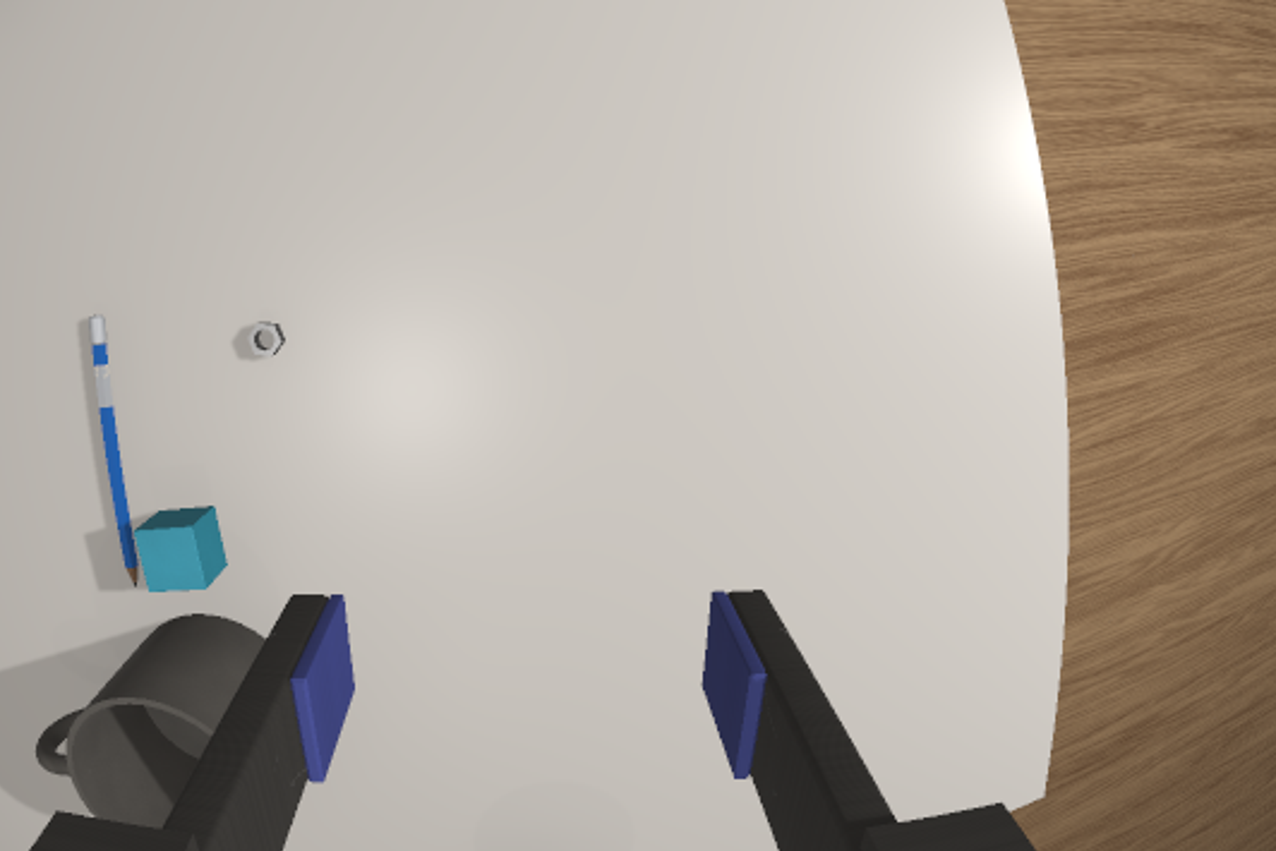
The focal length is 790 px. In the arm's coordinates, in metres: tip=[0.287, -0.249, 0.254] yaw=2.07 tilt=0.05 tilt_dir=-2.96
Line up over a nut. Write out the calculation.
Nut: pixel (277, 339)
Going straight down, the gripper lands at: (518, 416)
Gap right in the image ≈ -0.097 m
Gap up in the image ≈ 0.035 m
Image right, in the arm's axes = (cos(yaw), sin(yaw)) = (cos(2.07), sin(2.07)) = (-0.479, 0.878)
Image up, in the arm's axes = (-sin(yaw), cos(yaw)) = (-0.878, -0.479)
Move = gap right * image right + gap up * image up = -0.097 * (-0.479, 0.878) + 0.035 * (-0.878, -0.479) = (0.016, -0.102) m
New position = tip + move = (0.287, -0.249) + (0.016, -0.102) = (0.303, -0.351) m
Distance to move = sqrt(0.016^2 + (-0.102)^2) = 0.103 m
Lined up before the move (within 0.02 m)? 0.103 >= 0.02, so no
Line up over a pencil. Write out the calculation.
Pencil: pixel (111, 444)
Going straight down, the gripper lands at: (518, 416)
Gap right in the image ≈ -0.180 m
Gap up in the image ≈ -0.009 m
Image right, in the arm's axes = (cos(yaw), sin(yaw)) = (cos(2.07), sin(2.07)) = (-0.479, 0.878)
Image up, in the arm's axes = (-sin(yaw), cos(yaw)) = (-0.878, -0.479)
Move = gap right * image right + gap up * image up = -0.180 * (-0.479, 0.878) + (-0.009) * (-0.878, -0.479) = (0.094, -0.154) m
New position = tip + move = (0.287, -0.249) + (0.094, -0.154) = (0.381, -0.403) m
Distance to move = sqrt(0.094^2 + (-0.154)^2) = 0.180 m
Lined up before the move (within 0.02 m)? 0.180 >= 0.02, so no
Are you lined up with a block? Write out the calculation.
Block: pixel (181, 550)
Going straight down, the gripper lands at: (518, 416)
Gap right in the image ≈ -0.140 m
Gap up in the image ≈ -0.049 m
Image right, in the arm's axes = (cos(yaw), sin(yaw)) = (cos(2.07), sin(2.07)) = (-0.479, 0.878)
Image up, in the arm's axes = (-sin(yaw), cos(yaw)) = (-0.878, -0.479)
Move = gap right * image right + gap up * image up = -0.140 * (-0.479, 0.878) + (-0.049) * (-0.878, -0.479) = (0.110, -0.099) m
New position = tip + move = (0.287, -0.249) + (0.110, -0.099) = (0.397, -0.348) m
Distance to move = sqrt(0.110^2 + (-0.099)^2) = 0.148 m
Lined up (within 0.02 m)? 0.148 >= 0.02, so no
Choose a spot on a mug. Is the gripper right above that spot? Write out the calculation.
Mug: pixel (142, 741)
Going straight down, the gripper lands at: (518, 416)
Gap right in the image ≈ -0.186 m
Gap up in the image ≈ -0.155 m
Image right, in the arm's axes = (cos(yaw), sin(yaw)) = (cos(2.07), sin(2.07)) = (-0.479, 0.878)
Image up, in the arm's axes = (-sin(yaw), cos(yaw)) = (-0.878, -0.479)
Move = gap right * image right + gap up * image up = -0.186 * (-0.479, 0.878) + (-0.155) * (-0.878, -0.479) = (0.225, -0.089) m
New position = tip + move = (0.287, -0.249) + (0.225, -0.089) = (0.512, -0.338) m
Distance to move = sqrt(0.225^2 + (-0.089)^2) = 0.242 m
Lined up (within 0.02 m)? 0.242 >= 0.02, so no
